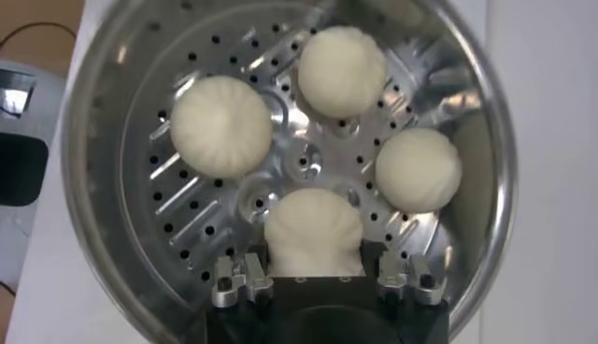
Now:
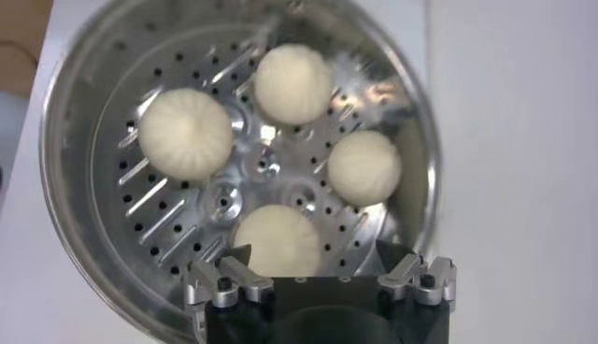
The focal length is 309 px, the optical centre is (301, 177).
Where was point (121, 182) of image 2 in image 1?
[151, 178]
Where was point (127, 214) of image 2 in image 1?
[157, 214]
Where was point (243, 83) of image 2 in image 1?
[284, 70]
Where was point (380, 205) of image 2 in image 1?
[433, 212]
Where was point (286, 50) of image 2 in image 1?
[336, 34]
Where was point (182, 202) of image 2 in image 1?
[215, 202]
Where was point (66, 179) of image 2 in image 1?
[92, 176]
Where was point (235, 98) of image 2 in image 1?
[276, 87]
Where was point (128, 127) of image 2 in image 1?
[160, 117]
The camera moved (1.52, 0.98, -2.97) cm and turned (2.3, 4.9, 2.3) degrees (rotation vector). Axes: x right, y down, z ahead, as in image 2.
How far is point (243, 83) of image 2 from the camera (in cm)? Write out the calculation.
Match in image 1: (284, 70)
Lens distortion: small
Without the rotation = (284, 70) rotated by (-2.3, -4.9, -2.3) degrees = (254, 84)
Parallax in x = 254 - 243 = 11 px
Pixels from centre = 254 - 301 = -47 px
Depth = (focal length × move right - pixels from centre × move ahead) / parallax = (309 × 1.52 - (-47) × (-2.97)) / 11 = (469.68 - 139.59) / 11 = 330.09 / 11 = 30.0 cm
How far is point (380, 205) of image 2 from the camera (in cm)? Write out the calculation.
Match in image 1: (433, 212)
Lens distortion: small
Without the rotation = (433, 212) rotated by (-2.3, -4.9, -2.3) degrees = (405, 219)
Parallax in x = 405 - 380 = 25 px
Pixels from centre = 405 - 301 = 104 px
Depth = (focal length × move right - pixels from centre × move ahead) / parallax = (309 × 1.52 - 104 × (-2.97)) / 25 = (469.68 - (-308.88)) / 25 = 778.56 / 25 = 31.1 cm
